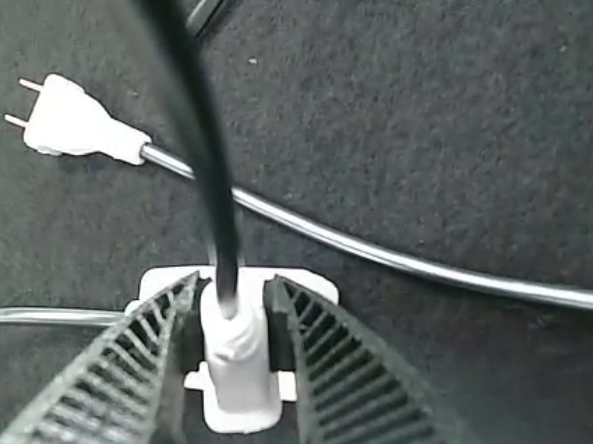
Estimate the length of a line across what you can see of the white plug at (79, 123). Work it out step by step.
True span ≈ 2.0 cm
Edges: (67, 154), (91, 96)
Apparent span = sqrt((91 - 67)^2 + (154 - 96)^2) = 63 px
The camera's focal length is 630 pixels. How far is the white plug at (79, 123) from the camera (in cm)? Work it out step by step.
Depth = focal length * true span / apparent span = 630 * 2.0 / 63 = 20.0 cm
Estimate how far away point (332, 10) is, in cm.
17.7
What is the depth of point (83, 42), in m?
0.214
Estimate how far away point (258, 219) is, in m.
0.173
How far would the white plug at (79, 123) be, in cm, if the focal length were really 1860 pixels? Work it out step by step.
Depth = focal length * true span / apparent span = 1860 * 2.0 / 63 = 59.0 cm
